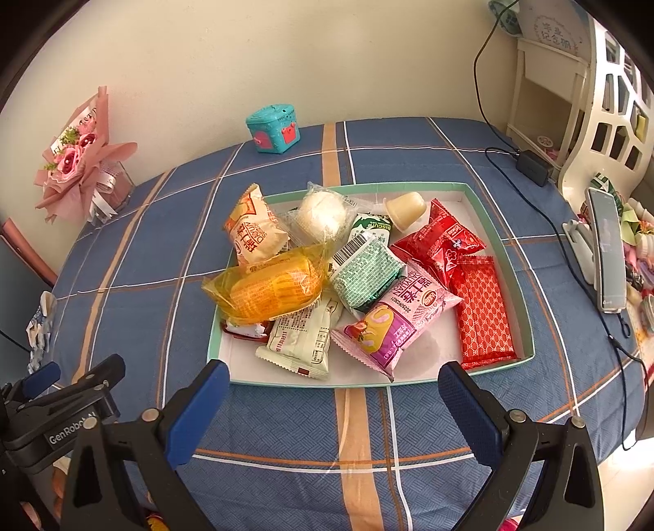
the pink pack @ (398, 316) depth (from camera) = 0.187 meters.
the green pack @ (363, 273) camera range = 0.213 meters.
3D distance between the orange-and-white bag @ (254, 235) and the shallow mint-rimmed tray @ (505, 263) = 0.250 meters.
depth of the cream pack @ (305, 336) = 0.210 meters.
